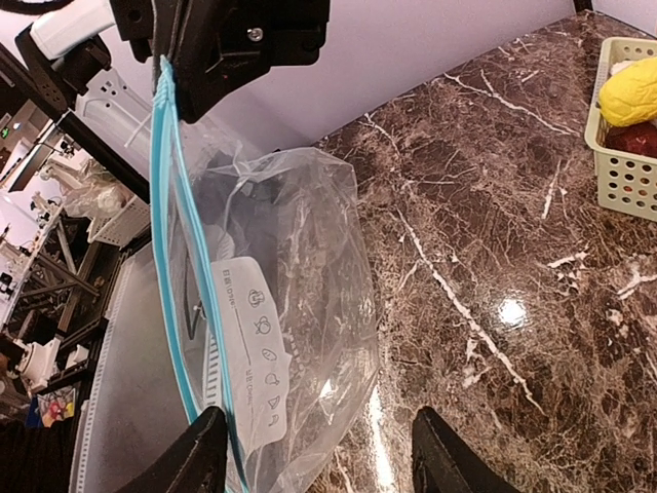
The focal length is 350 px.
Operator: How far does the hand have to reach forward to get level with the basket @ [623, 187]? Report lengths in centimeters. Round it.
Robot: about 16 cm
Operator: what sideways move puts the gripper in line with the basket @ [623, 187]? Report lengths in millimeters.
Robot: 264 mm to the right
